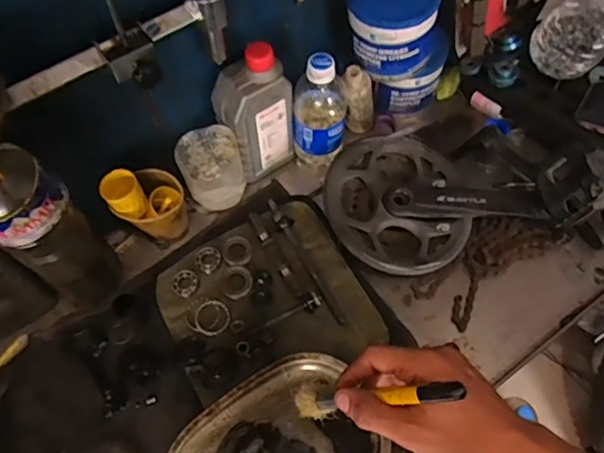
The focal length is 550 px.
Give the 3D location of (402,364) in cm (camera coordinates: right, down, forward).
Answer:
(7.7, 10.6, 42.2)

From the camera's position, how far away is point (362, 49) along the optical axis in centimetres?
64.7

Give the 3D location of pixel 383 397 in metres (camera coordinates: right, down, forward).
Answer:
(0.062, 0.129, 0.415)

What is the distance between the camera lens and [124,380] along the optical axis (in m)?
0.597

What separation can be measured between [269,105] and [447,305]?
0.302 metres

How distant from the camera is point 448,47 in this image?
2.353 feet

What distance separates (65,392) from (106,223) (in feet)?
0.674

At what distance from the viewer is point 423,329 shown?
1.990 ft

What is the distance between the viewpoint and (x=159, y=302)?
2.080 feet

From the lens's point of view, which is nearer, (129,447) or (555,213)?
(129,447)

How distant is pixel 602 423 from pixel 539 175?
0.862 metres

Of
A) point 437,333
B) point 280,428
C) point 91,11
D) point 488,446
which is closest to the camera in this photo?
point 488,446

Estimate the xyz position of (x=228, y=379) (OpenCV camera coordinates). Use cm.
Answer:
(-7.9, 16.2, 58.5)

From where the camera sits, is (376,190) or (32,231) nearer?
(32,231)

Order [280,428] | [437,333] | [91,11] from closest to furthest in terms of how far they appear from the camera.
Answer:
[91,11]
[280,428]
[437,333]

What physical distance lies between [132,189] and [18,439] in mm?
281

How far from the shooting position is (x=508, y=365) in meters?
0.584

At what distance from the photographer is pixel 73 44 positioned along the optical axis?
18.63 inches

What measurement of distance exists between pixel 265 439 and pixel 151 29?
40.1 centimetres

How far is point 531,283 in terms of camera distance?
613 mm

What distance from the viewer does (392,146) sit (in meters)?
0.676

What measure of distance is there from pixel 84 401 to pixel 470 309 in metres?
0.431

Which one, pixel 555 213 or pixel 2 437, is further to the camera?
pixel 555 213
